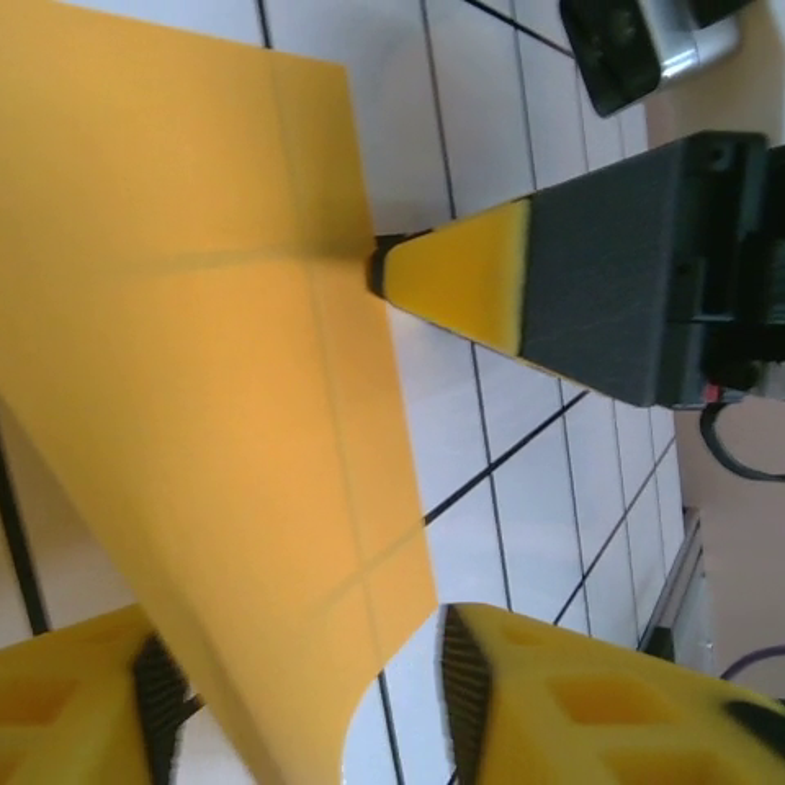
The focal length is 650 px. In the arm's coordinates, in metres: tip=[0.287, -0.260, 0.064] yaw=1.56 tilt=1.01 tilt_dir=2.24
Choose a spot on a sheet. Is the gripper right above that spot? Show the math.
Sheet: pixel (193, 327)
Going straight down, the gripper lands at: (90, 584)
Offset right in the image ≈ 0.024 m
Offset up in the image ≈ 0.056 m
Image right, in the arm's axes = (cos(yaw), sin(yaw)) = (cos(1.56), sin(1.56)) = (0.011, 1.000)
Image up, in the arm's axes = (-sin(yaw), cos(yaw)) = (-1.000, 0.011)
Move = offset right × image right + offset up × image up = 0.024 × (0.011, 1.000) + 0.056 × (-1.000, 0.011) = (-0.056, 0.025) m
Target = tip + move = (0.287, -0.260) + (-0.056, 0.025) = (0.231, -0.235) m
Length of the move = √((-0.056)² + 0.025²) = 0.061 m
Lined up (within 0.02 m)? 0.061 ≥ 0.02, so no
